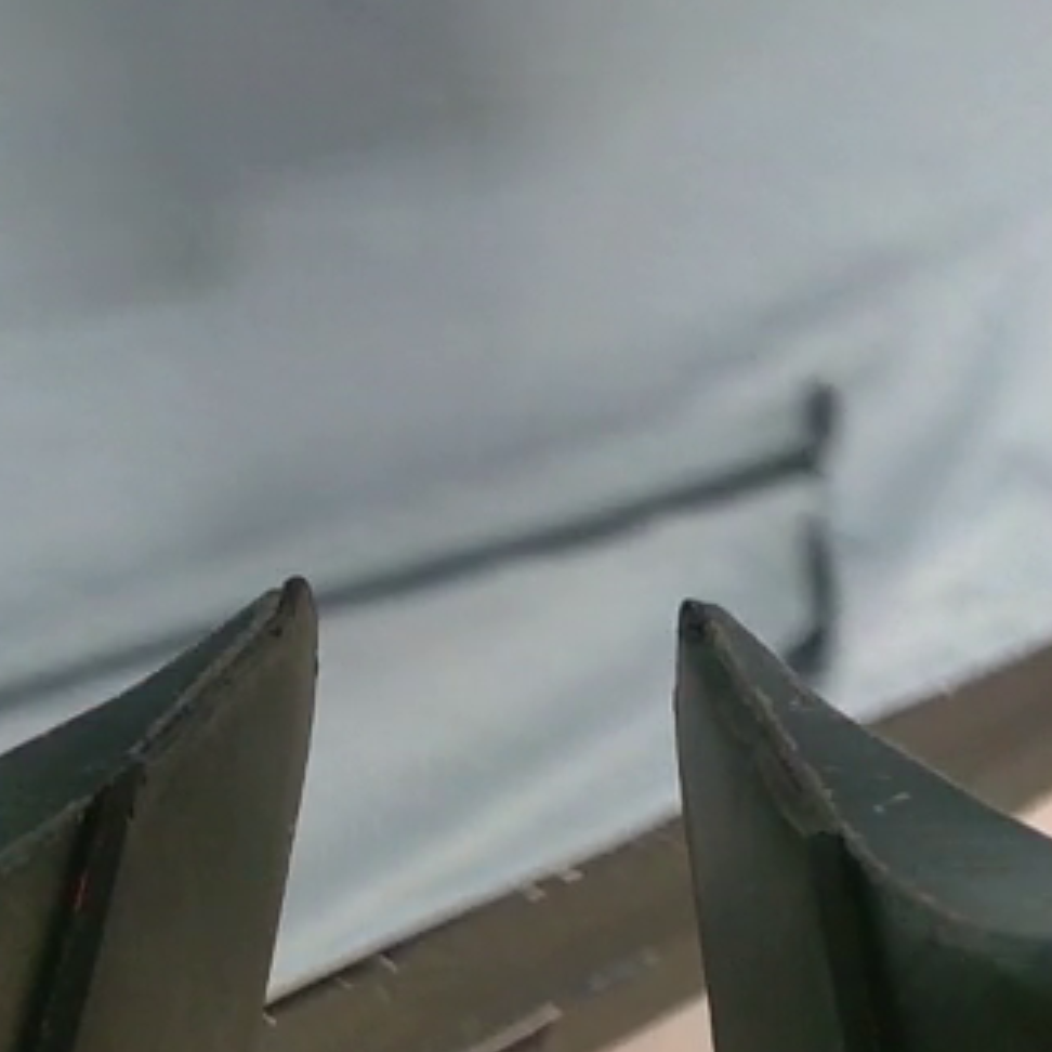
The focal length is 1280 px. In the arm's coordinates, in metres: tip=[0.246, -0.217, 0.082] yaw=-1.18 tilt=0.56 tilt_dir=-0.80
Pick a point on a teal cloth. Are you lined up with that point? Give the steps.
Teal cloth: at (488, 112)
Spot straight below the gripper: (281, 337)
Error right in the image ≈ 0.036 m
Error up in the image ≈ 0.030 m
Image right, in the arm's axes = (cos(yaw), sin(yaw)) = (cos(-1.18), sin(-1.18)) = (0.381, -0.925)
Image up, in the arm's axes = (-sin(yaw), cos(yaw)) = (0.925, 0.381)
Move = error right × image right + error up × image up = 0.036 × (0.381, -0.925) + 0.030 × (0.925, 0.381) = (0.041, -0.022) m
New position = tip + move = (0.246, -0.217) + (0.041, -0.022) = (0.287, -0.239) m
Length of the move = √(0.041² + (-0.022)²) = 0.047 m
Lined up (within 0.02 m)? 0.047 ≥ 0.02, so no
